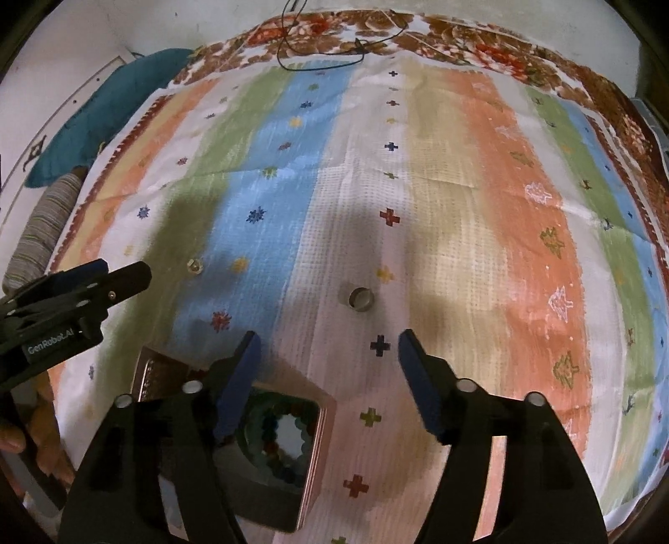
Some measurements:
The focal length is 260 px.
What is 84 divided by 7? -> 84 divided by 7 is 12.
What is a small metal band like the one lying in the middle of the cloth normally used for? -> It is normally worn on a finger as jewelry.
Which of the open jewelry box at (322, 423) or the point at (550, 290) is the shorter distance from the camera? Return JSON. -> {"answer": "open jewelry box at (322, 423)"}
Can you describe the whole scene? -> A brightly striped cloth with small scattered motifs covers a surface, and a ring lies near its center. Black gripper jaws reach in from the bottom, with an open box between them and part of a hand at the left. A teal cushion and a grey one sit at the upper left, and a thin black cable lies at the top.
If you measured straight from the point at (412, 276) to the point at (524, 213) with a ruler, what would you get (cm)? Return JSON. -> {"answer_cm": 15.9}
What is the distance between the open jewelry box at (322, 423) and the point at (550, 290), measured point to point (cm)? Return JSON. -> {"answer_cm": 23.5}
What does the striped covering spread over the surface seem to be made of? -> Woven fabric
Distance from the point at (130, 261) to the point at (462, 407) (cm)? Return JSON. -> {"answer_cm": 36.8}
